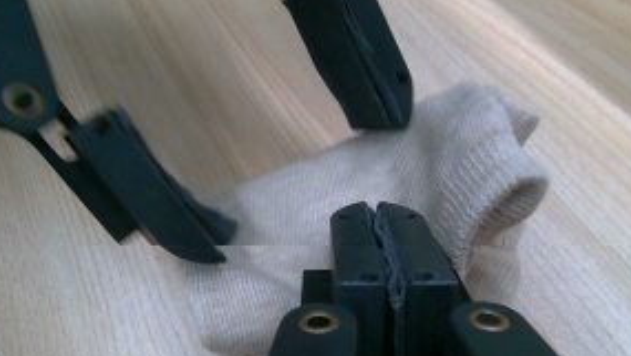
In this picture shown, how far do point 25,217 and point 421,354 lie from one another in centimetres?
14.1

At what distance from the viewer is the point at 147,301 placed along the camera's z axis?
13.4cm

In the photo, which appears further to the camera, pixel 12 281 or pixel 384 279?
pixel 12 281

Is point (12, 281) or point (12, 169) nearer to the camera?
point (12, 281)

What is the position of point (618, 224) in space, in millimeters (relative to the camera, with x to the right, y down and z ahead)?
(83, 13, 128)

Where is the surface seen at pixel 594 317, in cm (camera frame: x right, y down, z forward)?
(7.0, 3.5, 11.6)

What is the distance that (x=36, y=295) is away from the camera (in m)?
0.139

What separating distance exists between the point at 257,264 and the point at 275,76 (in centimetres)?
9.7

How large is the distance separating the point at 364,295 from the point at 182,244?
41 millimetres

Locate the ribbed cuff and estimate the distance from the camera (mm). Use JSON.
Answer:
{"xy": [514, 182], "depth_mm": 80}

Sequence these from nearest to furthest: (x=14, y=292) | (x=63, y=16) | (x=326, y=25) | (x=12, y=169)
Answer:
(x=326, y=25), (x=14, y=292), (x=12, y=169), (x=63, y=16)

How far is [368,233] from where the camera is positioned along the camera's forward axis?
79 millimetres

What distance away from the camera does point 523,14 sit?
175mm

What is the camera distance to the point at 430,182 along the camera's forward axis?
89 millimetres

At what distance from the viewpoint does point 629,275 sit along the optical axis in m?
0.120

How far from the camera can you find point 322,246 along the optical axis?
0.302 feet

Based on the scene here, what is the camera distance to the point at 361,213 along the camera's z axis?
0.086 metres

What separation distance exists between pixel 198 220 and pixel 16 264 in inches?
3.45
